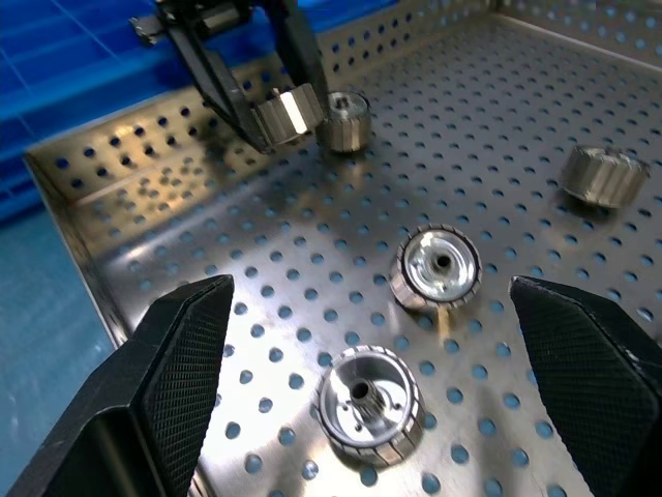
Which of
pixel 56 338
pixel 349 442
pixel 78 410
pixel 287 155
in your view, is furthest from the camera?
pixel 287 155

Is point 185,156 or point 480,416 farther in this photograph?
point 185,156

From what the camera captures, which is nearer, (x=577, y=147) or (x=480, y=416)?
(x=480, y=416)

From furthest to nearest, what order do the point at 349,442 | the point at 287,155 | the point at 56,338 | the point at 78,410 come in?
1. the point at 287,155
2. the point at 56,338
3. the point at 349,442
4. the point at 78,410

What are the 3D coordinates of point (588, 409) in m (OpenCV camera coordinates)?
(0.047, 0.029, 0.072)

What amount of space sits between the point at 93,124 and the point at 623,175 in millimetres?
279

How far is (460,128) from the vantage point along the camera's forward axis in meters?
0.27

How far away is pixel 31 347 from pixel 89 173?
103 mm

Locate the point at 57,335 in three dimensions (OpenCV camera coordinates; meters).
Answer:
(-0.127, 0.040, 0.190)

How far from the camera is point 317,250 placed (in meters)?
0.21

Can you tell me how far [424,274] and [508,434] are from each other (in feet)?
0.22

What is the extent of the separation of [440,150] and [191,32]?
158mm

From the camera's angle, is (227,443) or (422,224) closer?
(227,443)

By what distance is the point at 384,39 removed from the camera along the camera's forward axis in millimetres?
319

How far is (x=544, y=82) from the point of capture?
302mm

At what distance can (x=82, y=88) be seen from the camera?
0.21 metres

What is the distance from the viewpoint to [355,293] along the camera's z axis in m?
0.20

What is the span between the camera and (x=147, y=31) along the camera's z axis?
0.21 metres

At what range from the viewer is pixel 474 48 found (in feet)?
1.12

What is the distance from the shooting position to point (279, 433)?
158mm

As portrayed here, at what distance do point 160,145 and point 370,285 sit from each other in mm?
161

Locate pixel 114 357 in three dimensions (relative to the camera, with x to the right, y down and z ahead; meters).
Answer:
(-0.034, 0.017, 0.065)

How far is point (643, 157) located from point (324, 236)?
0.20 metres
